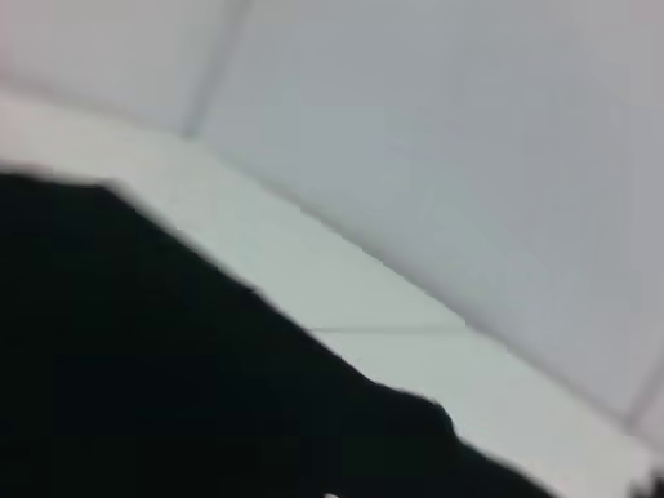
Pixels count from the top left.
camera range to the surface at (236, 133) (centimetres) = 114.2
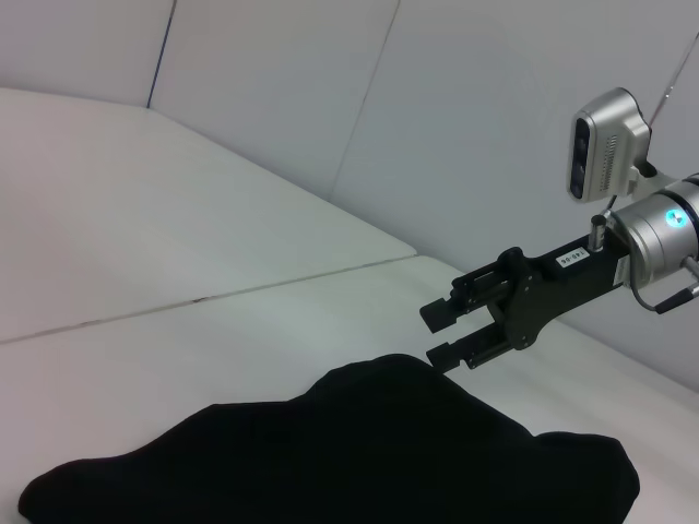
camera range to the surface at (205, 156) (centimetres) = 95.5
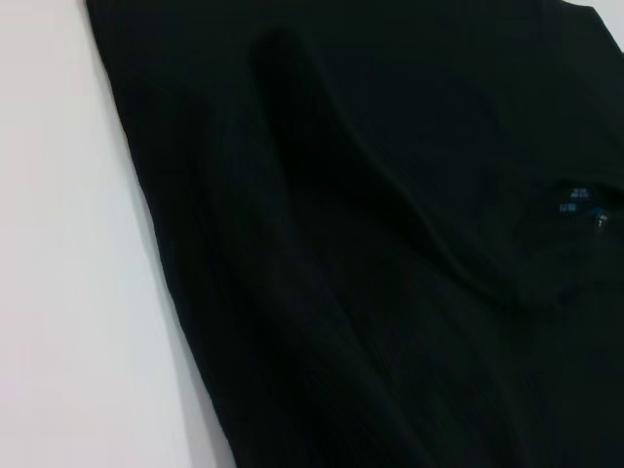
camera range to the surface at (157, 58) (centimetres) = 26.0
